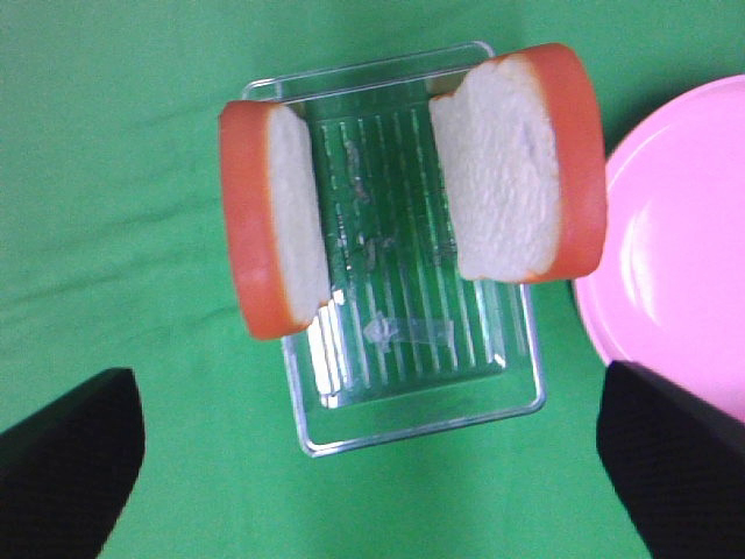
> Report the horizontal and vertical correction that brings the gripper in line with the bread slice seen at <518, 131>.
6.3cm right and 3.6cm up
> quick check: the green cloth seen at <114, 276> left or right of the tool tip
Left
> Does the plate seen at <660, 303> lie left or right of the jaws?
Right
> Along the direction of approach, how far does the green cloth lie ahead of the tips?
Approx. 22.3cm
